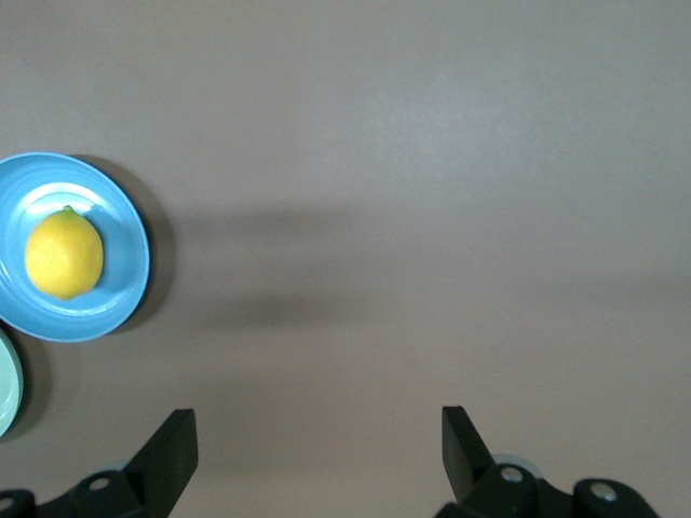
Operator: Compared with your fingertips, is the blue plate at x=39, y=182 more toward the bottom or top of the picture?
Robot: top
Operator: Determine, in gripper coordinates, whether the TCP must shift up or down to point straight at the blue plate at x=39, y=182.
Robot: up
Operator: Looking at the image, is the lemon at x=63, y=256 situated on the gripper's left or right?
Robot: left
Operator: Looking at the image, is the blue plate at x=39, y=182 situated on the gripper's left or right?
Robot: left
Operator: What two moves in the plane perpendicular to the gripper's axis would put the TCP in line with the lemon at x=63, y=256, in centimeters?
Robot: 25cm to the left; 4cm up
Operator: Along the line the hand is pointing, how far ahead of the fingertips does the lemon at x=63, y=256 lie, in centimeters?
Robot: 23cm
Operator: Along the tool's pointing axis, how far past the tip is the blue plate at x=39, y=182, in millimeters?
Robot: 280mm
